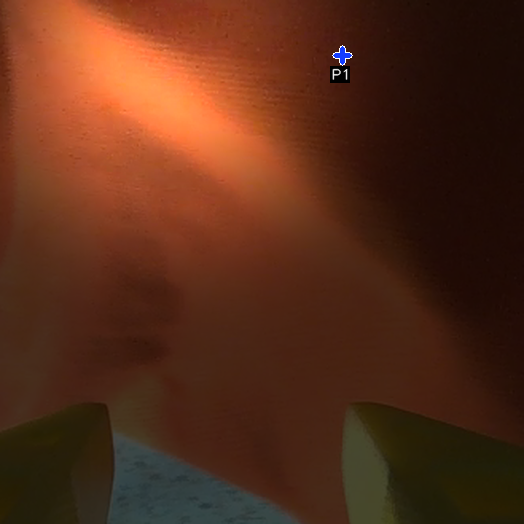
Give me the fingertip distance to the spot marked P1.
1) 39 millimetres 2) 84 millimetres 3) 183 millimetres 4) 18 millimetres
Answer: 2
